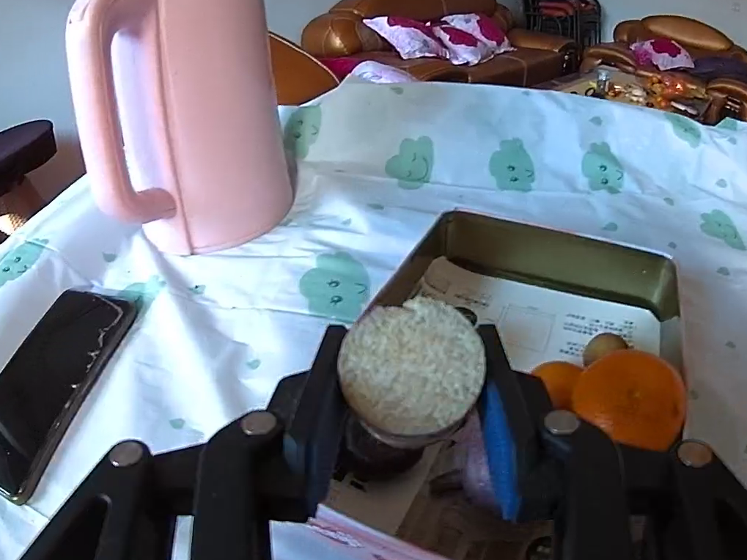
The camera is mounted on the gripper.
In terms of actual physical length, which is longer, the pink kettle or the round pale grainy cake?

The pink kettle.

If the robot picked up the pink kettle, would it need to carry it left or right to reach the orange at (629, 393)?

Right.

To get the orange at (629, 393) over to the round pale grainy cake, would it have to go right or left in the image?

Left.

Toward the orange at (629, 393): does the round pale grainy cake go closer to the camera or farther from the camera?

Farther.

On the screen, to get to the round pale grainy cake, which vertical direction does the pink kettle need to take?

Down.

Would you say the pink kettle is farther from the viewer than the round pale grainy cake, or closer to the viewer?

Farther.

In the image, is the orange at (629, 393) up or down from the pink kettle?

Down.

